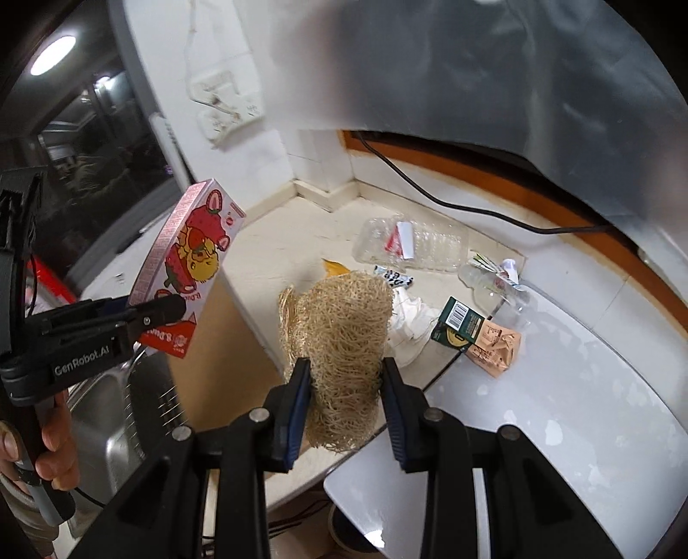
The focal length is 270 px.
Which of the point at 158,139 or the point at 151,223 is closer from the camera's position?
the point at 158,139

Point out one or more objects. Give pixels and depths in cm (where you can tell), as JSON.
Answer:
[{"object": "black-and-white wrapper", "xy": [394, 275]}, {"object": "black cable", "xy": [470, 210]}, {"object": "crushed clear bottle", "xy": [490, 288]}, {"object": "cream countertop", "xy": [275, 241], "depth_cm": 53.1}, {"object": "clear plastic tray", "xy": [413, 245]}, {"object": "crumpled white tissue", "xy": [409, 323], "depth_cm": 30.1}]

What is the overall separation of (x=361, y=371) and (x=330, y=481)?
0.22 m

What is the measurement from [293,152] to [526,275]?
540 millimetres

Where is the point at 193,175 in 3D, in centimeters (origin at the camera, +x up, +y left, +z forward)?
(26.4, 33.6, 47.0)

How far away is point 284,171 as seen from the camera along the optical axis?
599mm

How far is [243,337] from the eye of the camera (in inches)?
14.82

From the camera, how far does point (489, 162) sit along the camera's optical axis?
285 millimetres

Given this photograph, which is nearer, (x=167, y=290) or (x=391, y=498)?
(x=167, y=290)

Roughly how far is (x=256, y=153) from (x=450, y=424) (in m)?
0.64

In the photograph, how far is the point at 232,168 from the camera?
1.688 ft

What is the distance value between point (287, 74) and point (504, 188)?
0.35 metres

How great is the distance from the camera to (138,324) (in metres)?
0.12

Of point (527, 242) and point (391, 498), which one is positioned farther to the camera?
point (527, 242)

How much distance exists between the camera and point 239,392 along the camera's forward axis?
1.037 ft

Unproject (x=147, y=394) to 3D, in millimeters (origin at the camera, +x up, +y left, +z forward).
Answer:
(-216, 428, 423)

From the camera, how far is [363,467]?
9.39 inches

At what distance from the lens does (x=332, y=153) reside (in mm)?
486
